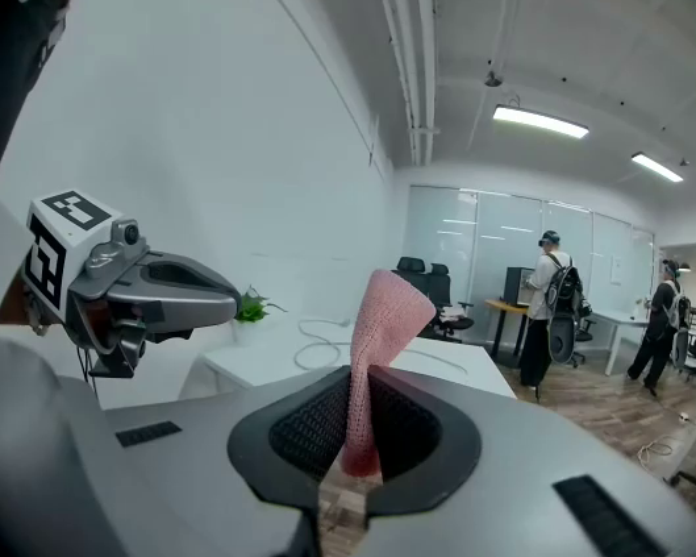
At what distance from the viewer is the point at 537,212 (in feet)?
7.424

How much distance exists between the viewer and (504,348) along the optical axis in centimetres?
248.9

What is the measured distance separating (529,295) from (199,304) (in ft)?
9.645

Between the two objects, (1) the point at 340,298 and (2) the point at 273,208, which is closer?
(2) the point at 273,208

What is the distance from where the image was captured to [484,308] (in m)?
2.681

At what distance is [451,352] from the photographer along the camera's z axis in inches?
28.86

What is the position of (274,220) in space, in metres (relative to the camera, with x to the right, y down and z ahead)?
(-0.315, -0.242, 0.808)

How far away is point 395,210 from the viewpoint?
2.977 metres

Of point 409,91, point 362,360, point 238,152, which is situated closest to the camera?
point 362,360

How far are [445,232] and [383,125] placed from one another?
5.870 feet

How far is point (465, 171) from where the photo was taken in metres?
2.618

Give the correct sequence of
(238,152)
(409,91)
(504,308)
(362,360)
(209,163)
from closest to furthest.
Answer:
1. (362,360)
2. (209,163)
3. (238,152)
4. (409,91)
5. (504,308)

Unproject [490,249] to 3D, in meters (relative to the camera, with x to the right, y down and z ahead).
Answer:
(2.174, -0.431, 2.602)

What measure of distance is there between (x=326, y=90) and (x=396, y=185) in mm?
2255

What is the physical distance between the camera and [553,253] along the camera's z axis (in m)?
1.391

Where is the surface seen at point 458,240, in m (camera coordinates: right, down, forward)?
(1.705, -0.584, 2.773)

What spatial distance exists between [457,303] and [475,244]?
965 millimetres

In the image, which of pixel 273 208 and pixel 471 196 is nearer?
pixel 273 208

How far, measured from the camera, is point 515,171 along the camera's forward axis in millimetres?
2332

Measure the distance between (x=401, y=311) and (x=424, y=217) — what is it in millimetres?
3172

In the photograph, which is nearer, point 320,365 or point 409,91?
point 320,365

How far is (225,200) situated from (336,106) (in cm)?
105.2

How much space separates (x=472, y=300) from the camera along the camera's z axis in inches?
107.99
